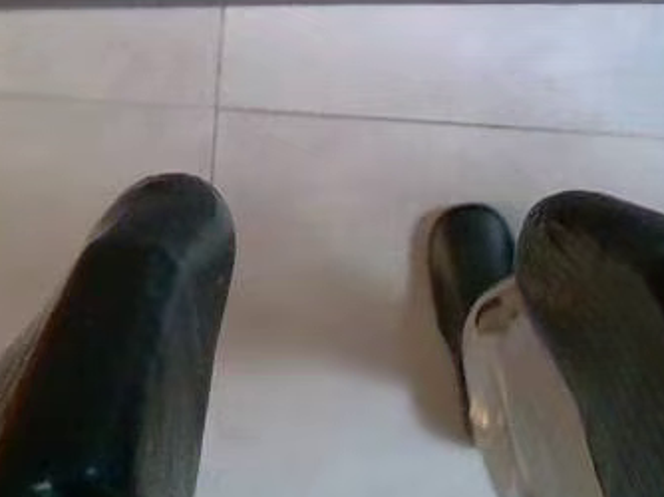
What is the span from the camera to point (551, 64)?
59.7cm

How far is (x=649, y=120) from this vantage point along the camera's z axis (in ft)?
1.953

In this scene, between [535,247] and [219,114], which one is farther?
[219,114]

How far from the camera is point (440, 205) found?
0.623 m

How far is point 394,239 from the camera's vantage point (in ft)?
2.068

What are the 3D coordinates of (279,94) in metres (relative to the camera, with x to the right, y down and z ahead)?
(-0.041, -0.120, 0.622)

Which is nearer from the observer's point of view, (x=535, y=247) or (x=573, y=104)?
(x=535, y=247)

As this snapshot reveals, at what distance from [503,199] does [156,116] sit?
28.0 cm

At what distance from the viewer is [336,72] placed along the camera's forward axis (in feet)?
2.017

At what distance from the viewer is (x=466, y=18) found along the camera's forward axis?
598 millimetres

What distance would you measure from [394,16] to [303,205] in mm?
162

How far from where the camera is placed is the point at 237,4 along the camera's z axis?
2.013 ft

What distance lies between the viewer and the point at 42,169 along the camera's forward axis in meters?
0.652

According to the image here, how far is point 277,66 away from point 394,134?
0.105 m

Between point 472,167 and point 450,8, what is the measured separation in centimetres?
12.2

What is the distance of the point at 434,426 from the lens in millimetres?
645

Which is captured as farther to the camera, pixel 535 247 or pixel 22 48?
pixel 22 48

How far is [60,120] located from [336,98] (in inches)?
8.86

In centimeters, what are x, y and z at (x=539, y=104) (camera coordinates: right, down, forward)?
(15.7, -10.9, 60.2)

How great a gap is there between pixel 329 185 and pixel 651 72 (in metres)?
0.256

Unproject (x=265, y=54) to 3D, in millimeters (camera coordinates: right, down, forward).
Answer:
(-52, -151, 618)
